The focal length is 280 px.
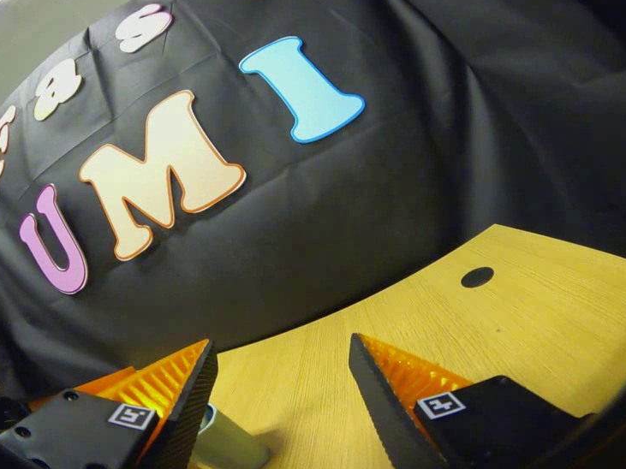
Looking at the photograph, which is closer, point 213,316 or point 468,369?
point 468,369

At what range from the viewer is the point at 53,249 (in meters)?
0.513

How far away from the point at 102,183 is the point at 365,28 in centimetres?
75.8

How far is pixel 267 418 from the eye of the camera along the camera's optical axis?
281mm

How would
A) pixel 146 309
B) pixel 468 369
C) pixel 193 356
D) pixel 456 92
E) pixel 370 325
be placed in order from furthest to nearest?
pixel 146 309, pixel 456 92, pixel 370 325, pixel 468 369, pixel 193 356

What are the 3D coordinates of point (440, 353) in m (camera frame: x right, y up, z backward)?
(0.149, -0.151, -0.264)

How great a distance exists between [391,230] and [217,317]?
41.8cm

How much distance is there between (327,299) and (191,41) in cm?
77.8

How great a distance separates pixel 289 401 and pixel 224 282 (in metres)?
0.318

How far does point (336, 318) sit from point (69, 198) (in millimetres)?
726

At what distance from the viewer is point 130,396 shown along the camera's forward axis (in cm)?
7.2

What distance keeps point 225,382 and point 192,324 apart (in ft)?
0.671

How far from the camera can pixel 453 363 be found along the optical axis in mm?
235

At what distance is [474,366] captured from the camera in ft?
0.692

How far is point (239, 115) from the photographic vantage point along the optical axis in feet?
1.671

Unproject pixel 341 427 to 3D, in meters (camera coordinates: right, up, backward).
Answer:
(0.038, -0.228, -0.221)

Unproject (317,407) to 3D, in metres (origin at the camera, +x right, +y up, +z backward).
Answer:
(0.013, -0.234, -0.270)

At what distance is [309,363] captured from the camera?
15.01 inches

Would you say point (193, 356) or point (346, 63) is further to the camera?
point (346, 63)

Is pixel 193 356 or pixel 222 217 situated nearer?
pixel 193 356

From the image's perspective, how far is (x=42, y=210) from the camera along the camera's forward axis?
1.619 ft

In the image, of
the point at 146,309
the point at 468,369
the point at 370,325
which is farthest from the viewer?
the point at 146,309

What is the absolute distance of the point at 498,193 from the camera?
49.2 centimetres
